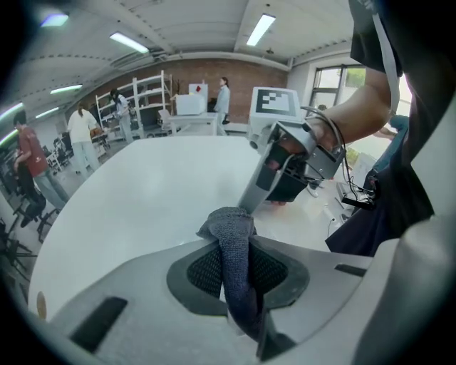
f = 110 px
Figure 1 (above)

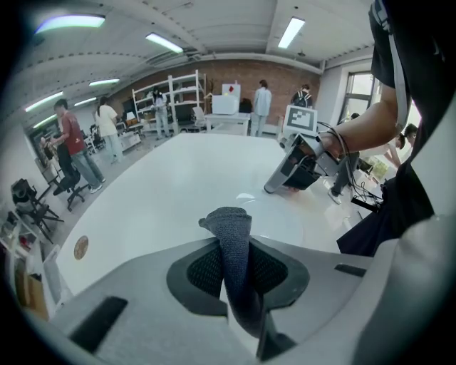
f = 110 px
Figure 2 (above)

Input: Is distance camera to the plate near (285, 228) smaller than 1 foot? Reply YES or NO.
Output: YES.
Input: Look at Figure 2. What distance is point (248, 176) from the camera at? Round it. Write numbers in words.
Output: One foot.
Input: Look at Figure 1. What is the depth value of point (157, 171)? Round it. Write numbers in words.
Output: One foot.
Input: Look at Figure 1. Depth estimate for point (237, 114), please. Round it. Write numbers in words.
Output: Twelve feet.
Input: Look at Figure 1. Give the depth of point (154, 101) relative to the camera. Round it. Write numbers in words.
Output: Nine feet.
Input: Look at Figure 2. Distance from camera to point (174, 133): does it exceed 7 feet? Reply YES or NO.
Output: YES.
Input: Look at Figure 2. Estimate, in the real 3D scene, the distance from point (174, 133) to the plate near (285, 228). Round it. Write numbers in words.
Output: Fifteen feet.
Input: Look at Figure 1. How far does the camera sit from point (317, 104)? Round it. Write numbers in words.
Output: Eight feet.
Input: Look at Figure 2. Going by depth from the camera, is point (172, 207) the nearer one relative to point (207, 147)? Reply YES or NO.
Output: YES.
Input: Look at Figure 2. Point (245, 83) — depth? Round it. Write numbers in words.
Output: Ten feet.
